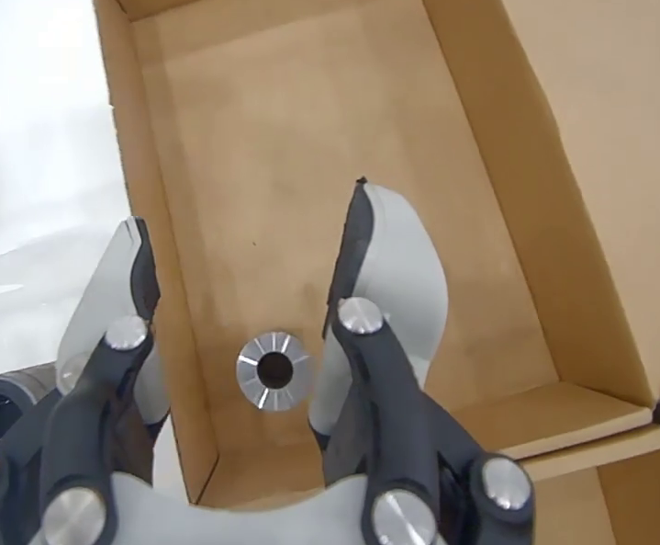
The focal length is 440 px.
Of the two, the silver sleeve @ column 274, row 373 and pixel column 475, row 92, which one is farther back?
[A] pixel column 475, row 92 [B] the silver sleeve @ column 274, row 373
[A] pixel column 475, row 92
Please report the distance between the lens and pixel column 465, row 423.
[A] 51 cm [B] 106 cm [C] 25 cm
[C] 25 cm
How far is pixel column 607, row 493 from me, looking through this camera?
[A] 40 cm [B] 26 cm
[B] 26 cm
Do you think pixel column 481, row 433 or pixel column 410, row 141 is closer to the camera?
[A] pixel column 481, row 433 [B] pixel column 410, row 141
[A] pixel column 481, row 433
Pixel column 325, row 286 — depth?
[A] 41 cm [B] 27 cm [C] 63 cm
[B] 27 cm
How distant is the silver sleeve @ column 274, row 373 from pixel column 325, row 286?
[A] 14 cm [B] 7 cm
[B] 7 cm
Find the real distance, not the image one, between pixel column 481, row 433 and pixel column 475, row 92.
[A] 19 cm [B] 35 cm
[A] 19 cm
